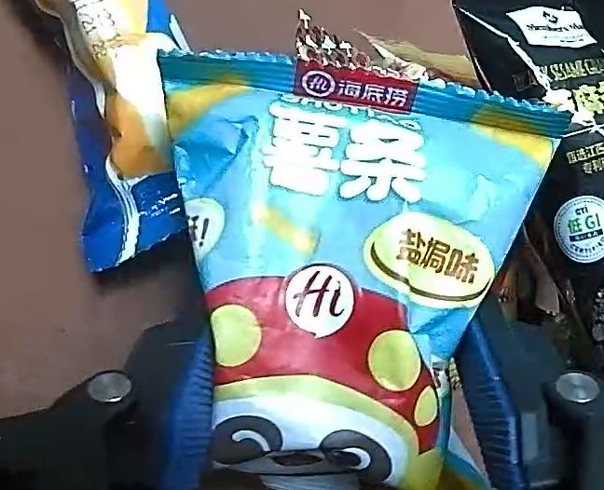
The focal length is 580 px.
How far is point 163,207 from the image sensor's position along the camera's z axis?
0.457 feet

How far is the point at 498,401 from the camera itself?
8.2cm

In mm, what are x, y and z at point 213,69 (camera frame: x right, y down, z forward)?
(-15, -30, 95)

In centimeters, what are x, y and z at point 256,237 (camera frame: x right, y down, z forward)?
(-0.8, -0.1, 9.7)

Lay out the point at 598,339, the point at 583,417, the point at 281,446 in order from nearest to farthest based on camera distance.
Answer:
the point at 583,417 < the point at 281,446 < the point at 598,339

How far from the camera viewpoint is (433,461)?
99 millimetres

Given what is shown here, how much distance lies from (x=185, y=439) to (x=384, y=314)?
3.8 centimetres

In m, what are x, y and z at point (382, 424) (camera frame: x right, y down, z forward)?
(0.013, 0.031, 0.094)

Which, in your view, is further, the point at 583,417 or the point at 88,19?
the point at 88,19

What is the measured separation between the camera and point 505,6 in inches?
5.00

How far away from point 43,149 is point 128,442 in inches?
4.62

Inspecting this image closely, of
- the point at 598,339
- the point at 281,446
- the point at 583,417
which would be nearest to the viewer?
the point at 583,417

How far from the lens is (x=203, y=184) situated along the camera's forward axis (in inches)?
3.88

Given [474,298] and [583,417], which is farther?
[474,298]

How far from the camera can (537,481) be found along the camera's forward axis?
68mm

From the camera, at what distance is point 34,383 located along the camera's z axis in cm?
14.5

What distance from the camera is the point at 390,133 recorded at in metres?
0.094

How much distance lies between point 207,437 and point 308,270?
0.033 meters

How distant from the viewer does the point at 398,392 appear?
95 mm

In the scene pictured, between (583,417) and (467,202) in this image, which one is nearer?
(583,417)

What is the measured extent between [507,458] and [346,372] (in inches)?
1.21

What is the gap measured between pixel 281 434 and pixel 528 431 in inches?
1.54
